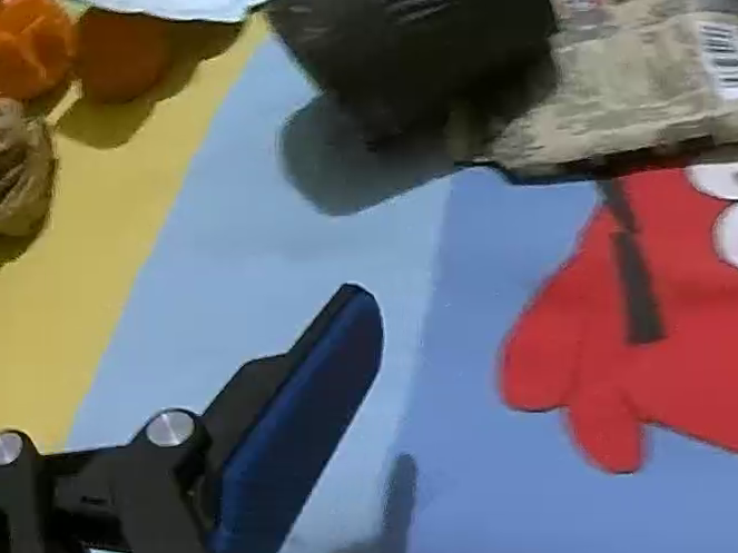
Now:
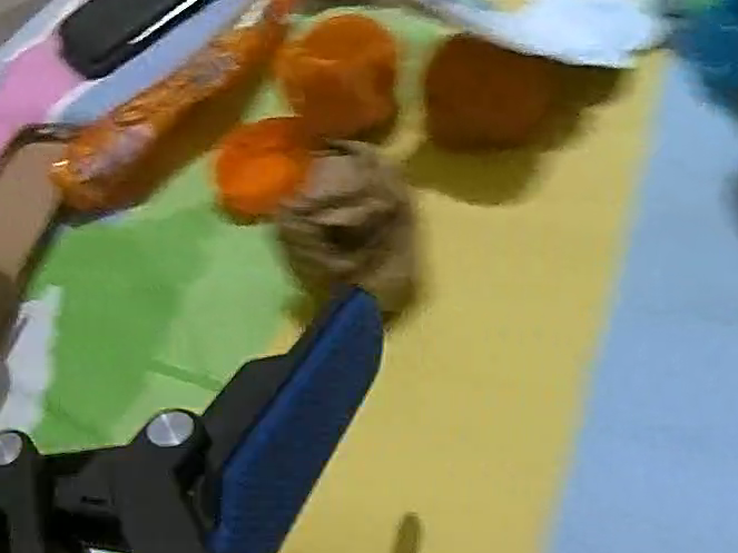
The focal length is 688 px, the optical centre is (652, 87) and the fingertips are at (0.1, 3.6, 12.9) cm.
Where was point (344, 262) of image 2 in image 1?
out of view
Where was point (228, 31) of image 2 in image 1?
out of view
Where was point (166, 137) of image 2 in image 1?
out of view
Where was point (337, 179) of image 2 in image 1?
out of view
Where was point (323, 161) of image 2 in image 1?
out of view
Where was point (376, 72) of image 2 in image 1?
[39, 41]
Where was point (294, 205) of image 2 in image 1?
out of view
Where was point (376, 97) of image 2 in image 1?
[41, 63]
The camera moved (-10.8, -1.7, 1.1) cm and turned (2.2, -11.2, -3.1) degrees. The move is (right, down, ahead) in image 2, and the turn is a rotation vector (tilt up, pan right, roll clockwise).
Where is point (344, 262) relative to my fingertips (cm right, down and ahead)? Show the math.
In image 1: out of view, so can't triangulate
Estimated depth: about 16.7 cm
Right of the camera: about -8.3 cm
Down from the camera: about 4.7 cm
From the fingertips = (right, down, depth) - fingertips = (-8.3, 4.7, 16.7) - (0.1, 3.6, 12.9) = (-8.4, 1.1, 3.8) cm
If I closed now, would that point be between the fingertips? no
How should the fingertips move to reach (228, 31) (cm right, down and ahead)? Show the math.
In image 1: out of view, so can't triangulate
Estimated depth: about 26.6 cm
Right of the camera: about -19.1 cm
Down from the camera: about -2.5 cm
From the fingertips = (right, down, depth) - fingertips = (-19.1, -2.5, 26.6) - (0.1, 3.6, 12.9) = (-19.2, -6.1, 13.7) cm
If I closed now, would that point be between the fingertips? no
